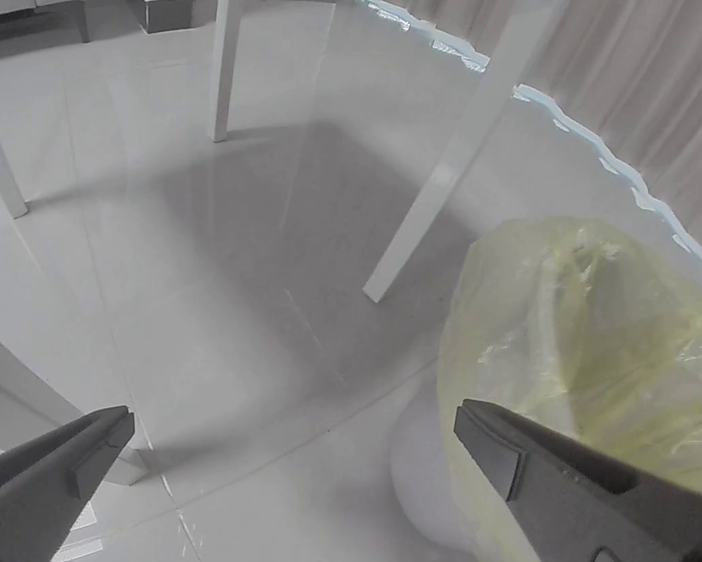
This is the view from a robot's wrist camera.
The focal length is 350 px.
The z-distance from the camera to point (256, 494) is 289 mm.
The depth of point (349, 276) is 464 mm.
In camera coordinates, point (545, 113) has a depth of 1181 mm.
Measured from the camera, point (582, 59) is 1020 mm away.
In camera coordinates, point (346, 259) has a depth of 478 mm.
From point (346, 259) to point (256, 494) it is 302 mm.
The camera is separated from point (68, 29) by 637 mm.
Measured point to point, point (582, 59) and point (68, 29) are 1690 mm apart.
